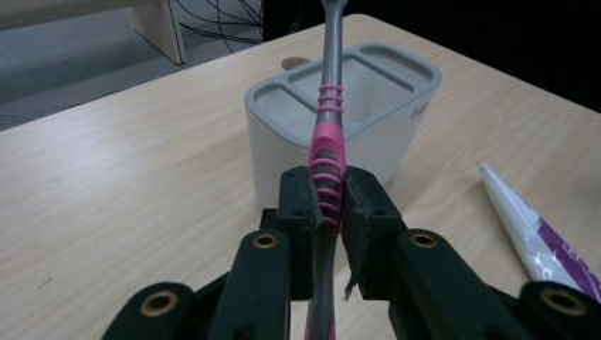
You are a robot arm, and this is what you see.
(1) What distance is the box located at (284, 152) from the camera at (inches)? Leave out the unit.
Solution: 7.3
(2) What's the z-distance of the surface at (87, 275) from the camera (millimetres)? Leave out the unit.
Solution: 223
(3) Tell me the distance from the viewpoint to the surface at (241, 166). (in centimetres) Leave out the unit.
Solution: 31.0
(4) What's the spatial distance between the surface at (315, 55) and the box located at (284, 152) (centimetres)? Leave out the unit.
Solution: 34.7
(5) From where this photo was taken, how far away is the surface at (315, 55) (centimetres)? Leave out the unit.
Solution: 48.5
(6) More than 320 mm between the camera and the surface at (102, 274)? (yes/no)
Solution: No.
